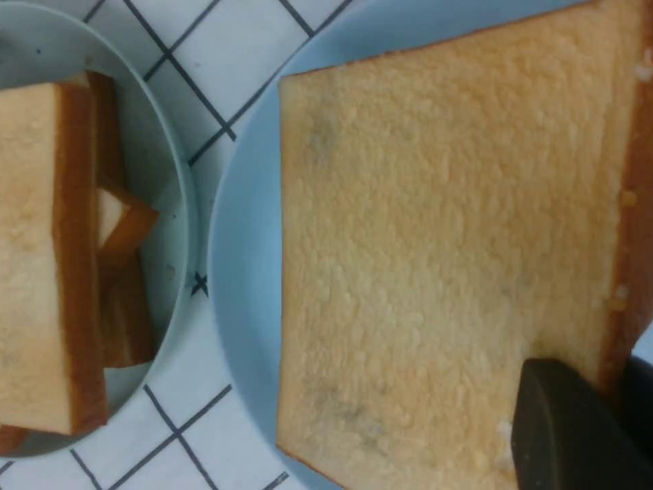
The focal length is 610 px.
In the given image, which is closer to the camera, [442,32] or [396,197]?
[396,197]

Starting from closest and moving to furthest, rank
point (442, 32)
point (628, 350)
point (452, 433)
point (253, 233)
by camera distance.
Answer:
point (628, 350), point (452, 433), point (442, 32), point (253, 233)

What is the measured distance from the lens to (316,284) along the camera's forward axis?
0.167 metres

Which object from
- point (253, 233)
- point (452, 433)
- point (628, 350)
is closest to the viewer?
point (628, 350)

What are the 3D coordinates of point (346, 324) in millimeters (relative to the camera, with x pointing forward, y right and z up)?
(158, 5, -20)

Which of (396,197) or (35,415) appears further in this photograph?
(35,415)

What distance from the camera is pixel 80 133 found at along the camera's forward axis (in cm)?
21.1

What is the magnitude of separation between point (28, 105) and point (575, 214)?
0.180 metres

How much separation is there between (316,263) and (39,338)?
0.349 feet

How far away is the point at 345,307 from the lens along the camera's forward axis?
158mm

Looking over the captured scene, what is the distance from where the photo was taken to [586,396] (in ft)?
0.321

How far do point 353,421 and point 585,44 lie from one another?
101mm

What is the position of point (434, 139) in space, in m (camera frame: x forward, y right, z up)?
(0.135, 0.024, 0.023)

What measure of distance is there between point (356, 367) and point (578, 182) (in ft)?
0.242

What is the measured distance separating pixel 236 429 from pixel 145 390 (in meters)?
0.044

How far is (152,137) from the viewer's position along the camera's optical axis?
24.5 centimetres

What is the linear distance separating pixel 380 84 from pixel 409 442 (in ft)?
0.278

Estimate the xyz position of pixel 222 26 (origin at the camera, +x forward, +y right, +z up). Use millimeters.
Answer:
(245, -41, 86)

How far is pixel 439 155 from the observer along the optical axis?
13.4 cm

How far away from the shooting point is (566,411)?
0.312 feet

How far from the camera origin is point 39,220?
20.9cm

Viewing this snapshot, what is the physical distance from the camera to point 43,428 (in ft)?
0.681

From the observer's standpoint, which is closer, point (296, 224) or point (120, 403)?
point (296, 224)
